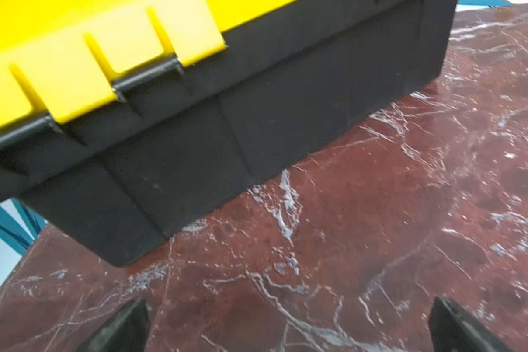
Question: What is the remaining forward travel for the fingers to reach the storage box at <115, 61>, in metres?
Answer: 0.065 metres

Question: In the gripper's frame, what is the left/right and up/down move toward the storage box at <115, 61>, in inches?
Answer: left by 2.9 inches / up by 2.4 inches

